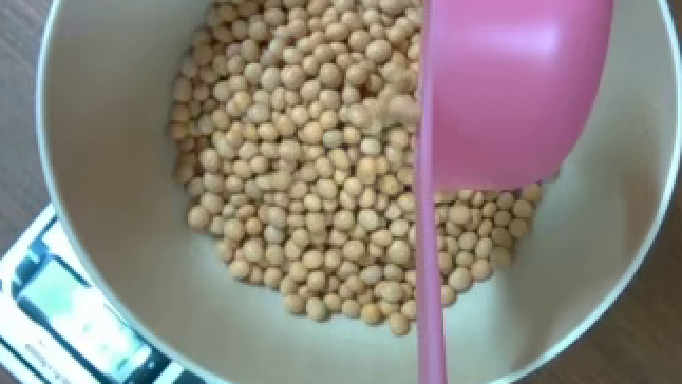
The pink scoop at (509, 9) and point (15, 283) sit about 23 cm from each other.
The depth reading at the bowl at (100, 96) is 21 cm.
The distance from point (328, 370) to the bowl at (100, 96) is 10 cm.
